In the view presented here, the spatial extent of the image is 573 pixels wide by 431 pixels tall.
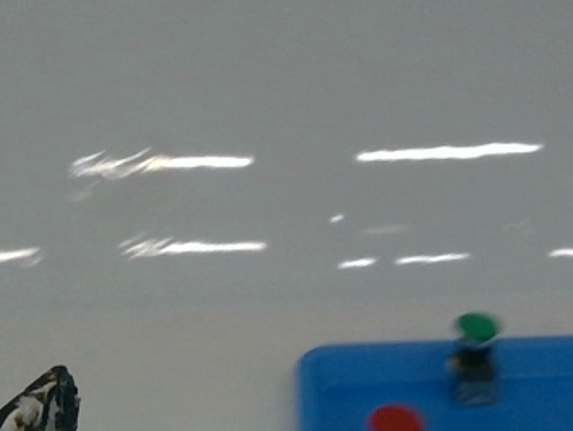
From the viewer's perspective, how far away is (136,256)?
0.765 m

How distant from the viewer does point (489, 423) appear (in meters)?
0.525

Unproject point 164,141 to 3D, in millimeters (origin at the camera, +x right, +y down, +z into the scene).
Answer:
(-143, -86, 764)

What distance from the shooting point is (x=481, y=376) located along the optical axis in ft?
1.798

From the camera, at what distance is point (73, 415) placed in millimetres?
96

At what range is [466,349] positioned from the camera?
551 millimetres

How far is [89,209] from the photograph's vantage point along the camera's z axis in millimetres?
765

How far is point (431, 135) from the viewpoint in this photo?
0.762 m

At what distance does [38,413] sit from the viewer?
0.271 ft

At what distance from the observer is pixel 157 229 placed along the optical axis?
0.765 m
